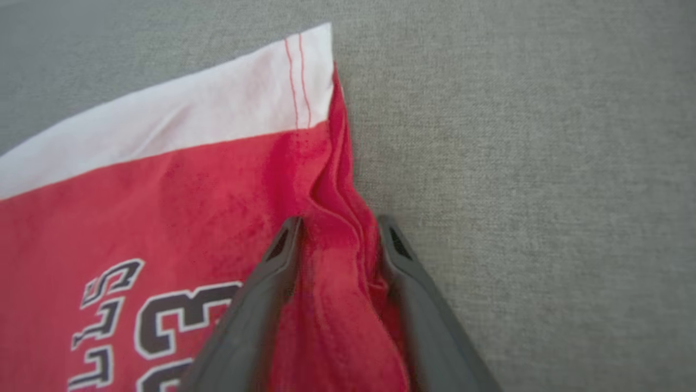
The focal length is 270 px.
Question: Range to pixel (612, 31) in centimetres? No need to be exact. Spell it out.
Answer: Eleven centimetres.

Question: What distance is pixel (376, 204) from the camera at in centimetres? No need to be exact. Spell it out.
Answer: Nine centimetres.

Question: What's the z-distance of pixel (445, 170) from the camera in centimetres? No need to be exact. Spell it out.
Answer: Ten centimetres.

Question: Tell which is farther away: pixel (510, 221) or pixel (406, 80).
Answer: Pixel (406, 80).

